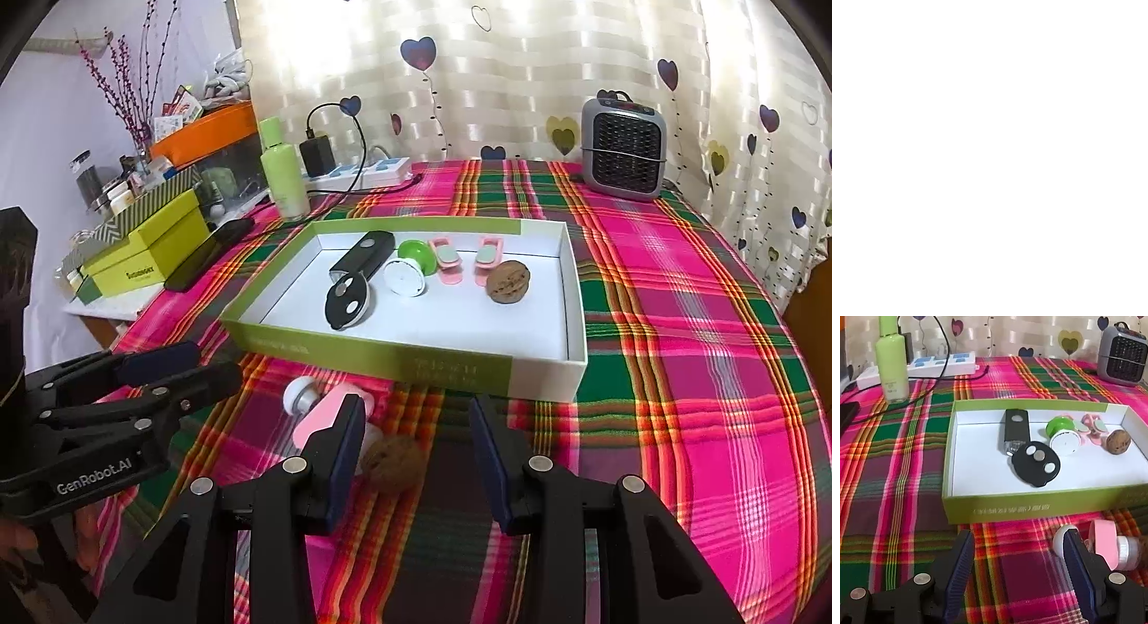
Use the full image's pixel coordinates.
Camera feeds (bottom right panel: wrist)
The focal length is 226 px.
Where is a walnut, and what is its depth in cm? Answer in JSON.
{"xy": [1118, 441], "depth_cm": 24.2}
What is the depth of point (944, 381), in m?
0.373
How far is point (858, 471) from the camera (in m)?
0.207
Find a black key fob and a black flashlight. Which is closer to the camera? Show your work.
Black key fob: pixel (1037, 463), depth ≈ 20.8 cm
Black flashlight: pixel (1017, 428), depth ≈ 23.6 cm
Depths: 20.8 < 23.6
Answer: black key fob
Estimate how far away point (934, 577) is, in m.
0.076
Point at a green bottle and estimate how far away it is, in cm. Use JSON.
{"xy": [892, 356], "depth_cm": 25.7}
